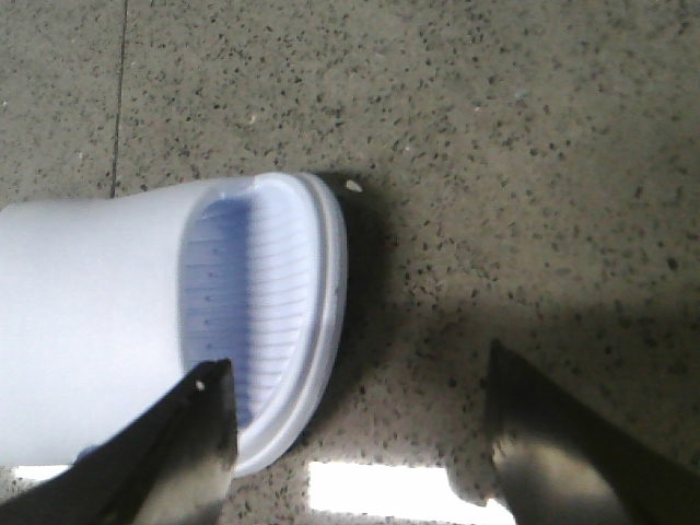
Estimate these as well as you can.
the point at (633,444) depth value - 78 millimeters
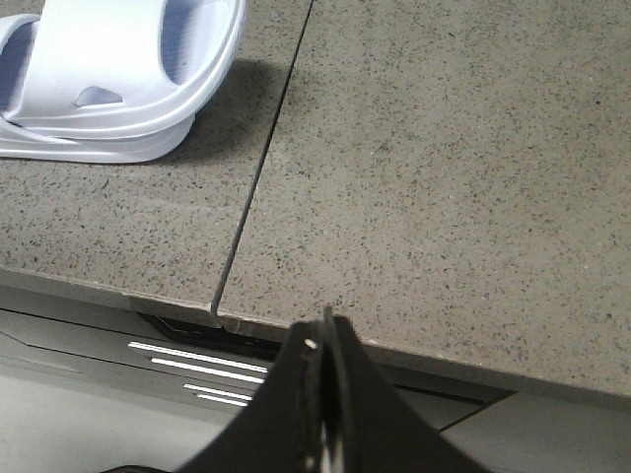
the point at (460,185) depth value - 336 millimeters
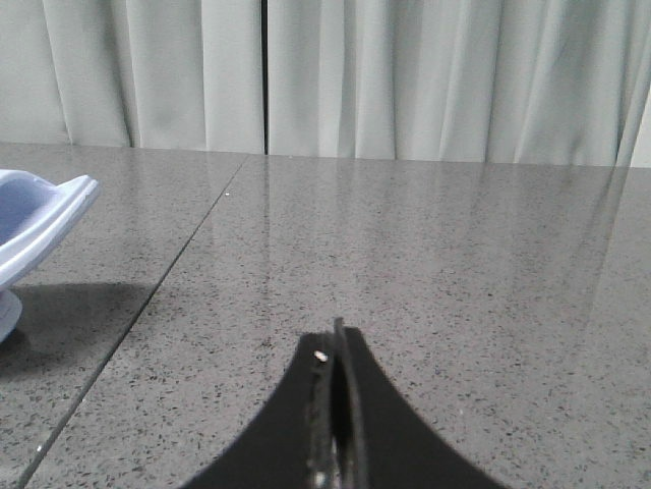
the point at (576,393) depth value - 264 millimeters
